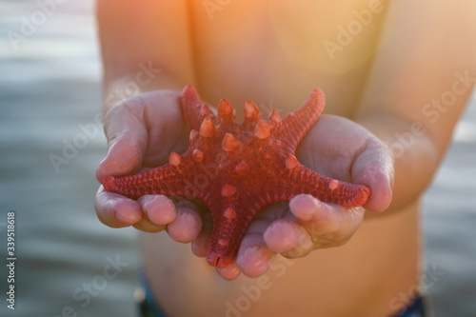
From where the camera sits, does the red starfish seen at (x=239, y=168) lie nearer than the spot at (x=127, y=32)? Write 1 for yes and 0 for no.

1

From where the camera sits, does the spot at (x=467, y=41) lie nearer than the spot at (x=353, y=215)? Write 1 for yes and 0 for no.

0

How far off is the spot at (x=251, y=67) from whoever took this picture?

0.472m

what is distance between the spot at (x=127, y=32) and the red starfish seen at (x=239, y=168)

0.142m

